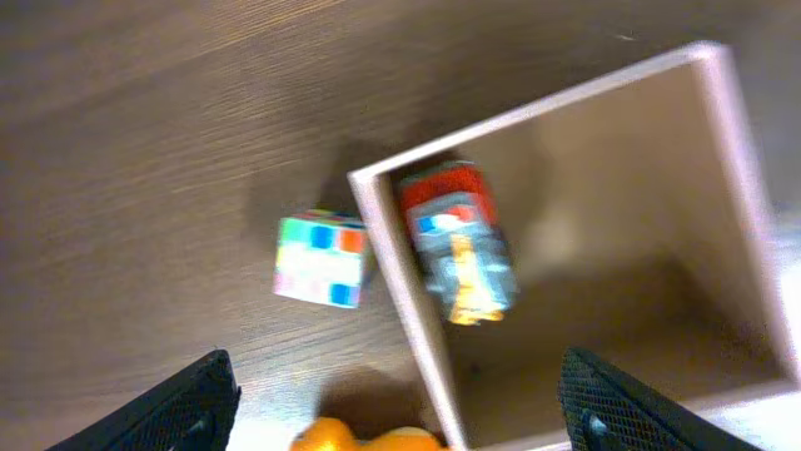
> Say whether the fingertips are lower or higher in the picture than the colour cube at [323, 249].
Lower
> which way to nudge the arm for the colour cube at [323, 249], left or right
Left
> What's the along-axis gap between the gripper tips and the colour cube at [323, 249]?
17.3 cm
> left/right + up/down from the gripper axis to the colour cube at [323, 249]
5.3 cm left, 6.5 cm down
